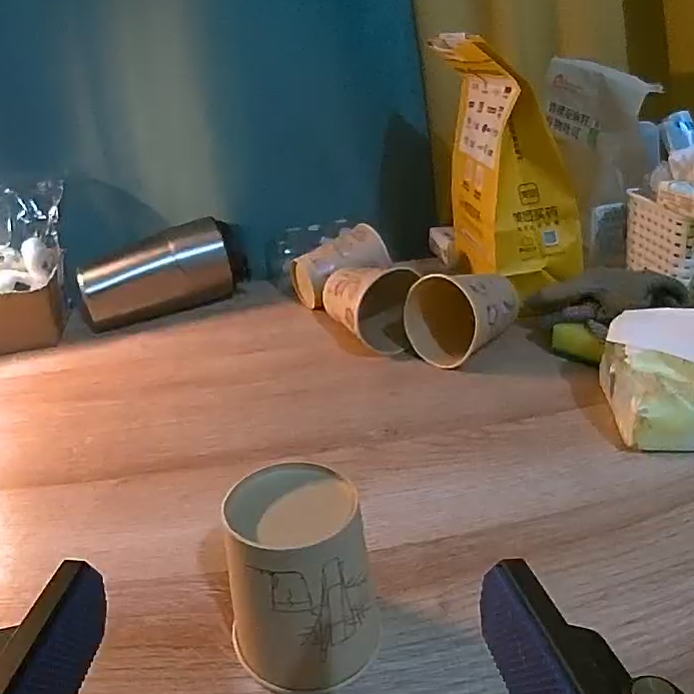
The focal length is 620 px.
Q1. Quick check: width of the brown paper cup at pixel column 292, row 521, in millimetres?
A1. 55

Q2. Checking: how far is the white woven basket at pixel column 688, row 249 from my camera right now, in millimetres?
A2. 429

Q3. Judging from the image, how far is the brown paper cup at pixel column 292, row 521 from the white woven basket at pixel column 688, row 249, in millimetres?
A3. 419

